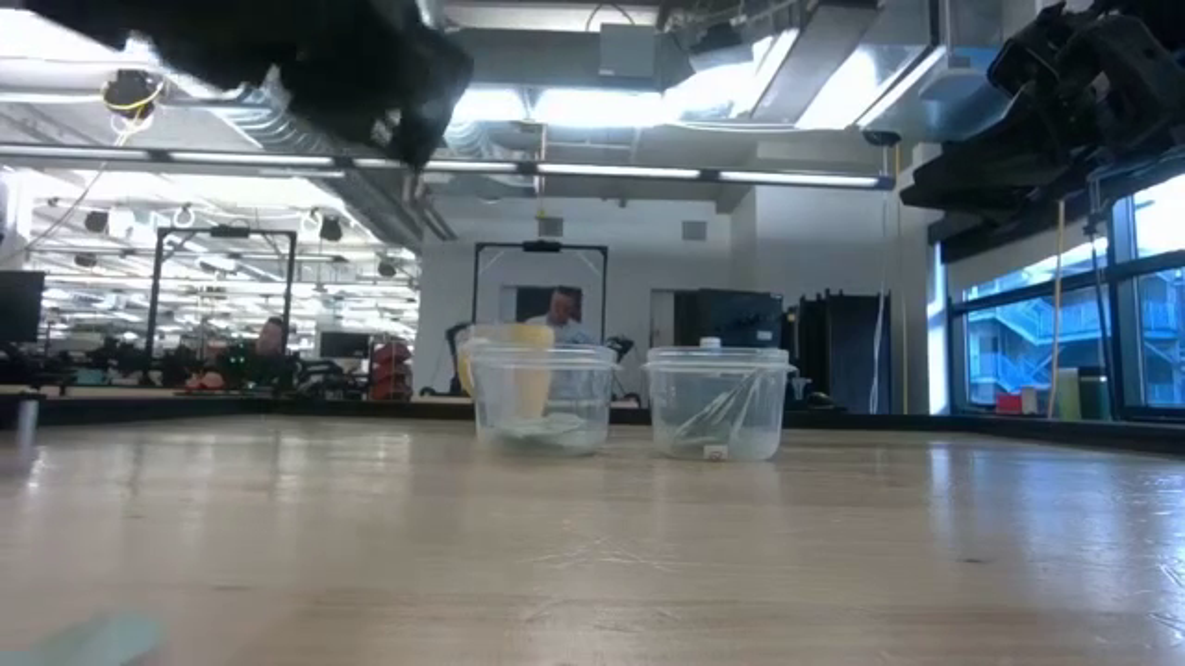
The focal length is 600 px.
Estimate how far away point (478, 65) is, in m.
0.26
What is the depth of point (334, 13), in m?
0.14
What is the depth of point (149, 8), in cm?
14.7
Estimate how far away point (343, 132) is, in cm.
21.9
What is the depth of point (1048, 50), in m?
0.38
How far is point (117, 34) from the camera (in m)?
0.27
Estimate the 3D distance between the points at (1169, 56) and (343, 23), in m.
0.49
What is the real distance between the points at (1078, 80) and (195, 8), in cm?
45.7
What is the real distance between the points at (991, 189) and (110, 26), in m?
0.51
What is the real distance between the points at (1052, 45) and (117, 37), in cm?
51.4
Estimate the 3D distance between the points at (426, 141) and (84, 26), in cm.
15.2
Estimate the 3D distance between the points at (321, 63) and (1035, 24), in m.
0.43
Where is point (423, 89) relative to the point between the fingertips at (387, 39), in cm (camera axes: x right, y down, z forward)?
0.5, 0.7, 1.3
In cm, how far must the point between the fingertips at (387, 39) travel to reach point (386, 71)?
2.2
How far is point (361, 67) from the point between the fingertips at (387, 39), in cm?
3.5
